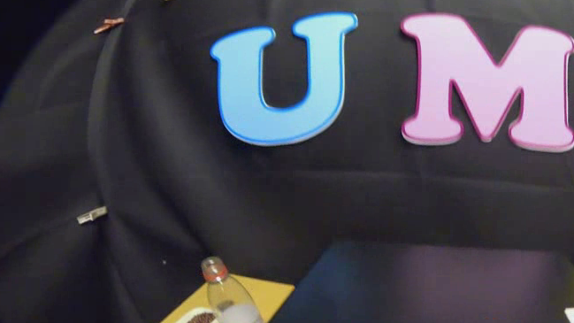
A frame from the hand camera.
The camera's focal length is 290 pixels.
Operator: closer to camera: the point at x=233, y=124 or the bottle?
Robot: the bottle
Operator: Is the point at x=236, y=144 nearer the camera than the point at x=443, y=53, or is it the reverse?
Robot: the point at x=443, y=53
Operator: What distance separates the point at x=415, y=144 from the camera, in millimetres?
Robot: 474 mm
